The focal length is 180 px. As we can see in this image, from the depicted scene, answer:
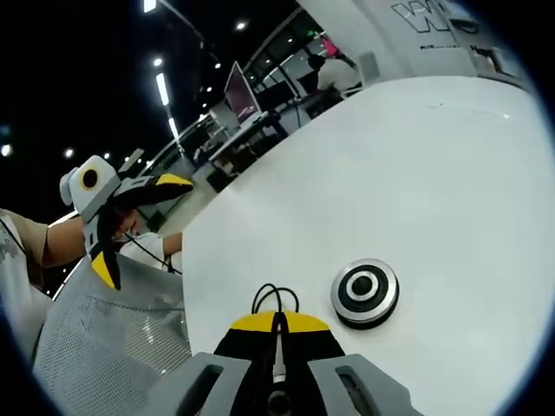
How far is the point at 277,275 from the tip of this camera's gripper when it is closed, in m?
0.042

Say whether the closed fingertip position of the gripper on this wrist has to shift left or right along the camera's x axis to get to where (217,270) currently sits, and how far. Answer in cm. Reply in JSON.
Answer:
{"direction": "left", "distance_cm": 8.9}

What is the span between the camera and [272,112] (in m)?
0.621

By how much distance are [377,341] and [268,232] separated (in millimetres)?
175

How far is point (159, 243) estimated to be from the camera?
2.104 feet

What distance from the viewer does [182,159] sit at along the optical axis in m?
4.086

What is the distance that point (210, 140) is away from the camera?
129.27 inches

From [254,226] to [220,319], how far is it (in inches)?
5.40

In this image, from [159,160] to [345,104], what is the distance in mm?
4808

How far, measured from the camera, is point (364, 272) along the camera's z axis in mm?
99

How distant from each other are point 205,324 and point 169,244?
61.2 centimetres

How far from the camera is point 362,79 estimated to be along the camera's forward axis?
119.6 centimetres

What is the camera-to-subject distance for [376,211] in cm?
15.3

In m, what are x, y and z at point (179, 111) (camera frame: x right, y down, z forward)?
(-2.391, -2.577, 3.337)

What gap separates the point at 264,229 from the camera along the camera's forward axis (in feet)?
0.785

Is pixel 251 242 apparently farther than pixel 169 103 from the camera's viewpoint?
No

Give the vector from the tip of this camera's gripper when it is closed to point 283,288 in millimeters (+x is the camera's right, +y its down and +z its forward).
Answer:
(-1, -2, 26)

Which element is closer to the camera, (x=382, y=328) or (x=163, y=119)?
(x=382, y=328)

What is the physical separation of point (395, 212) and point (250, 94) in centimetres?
61.3

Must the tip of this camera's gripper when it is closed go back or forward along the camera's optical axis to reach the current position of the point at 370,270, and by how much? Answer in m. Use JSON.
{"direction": "back", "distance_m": 0.028}

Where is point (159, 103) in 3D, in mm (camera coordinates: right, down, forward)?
(-2342, -2258, 2460)

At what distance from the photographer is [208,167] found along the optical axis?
3582 mm

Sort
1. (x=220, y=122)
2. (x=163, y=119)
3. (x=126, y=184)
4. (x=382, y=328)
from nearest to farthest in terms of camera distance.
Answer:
1. (x=382, y=328)
2. (x=126, y=184)
3. (x=163, y=119)
4. (x=220, y=122)

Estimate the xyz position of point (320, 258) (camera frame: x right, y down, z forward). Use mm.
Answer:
(35, 34, 153)

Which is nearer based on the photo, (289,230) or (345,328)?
(345,328)

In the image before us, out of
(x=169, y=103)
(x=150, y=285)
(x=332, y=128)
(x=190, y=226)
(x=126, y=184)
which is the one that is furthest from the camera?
(x=169, y=103)

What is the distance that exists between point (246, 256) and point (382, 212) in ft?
0.522
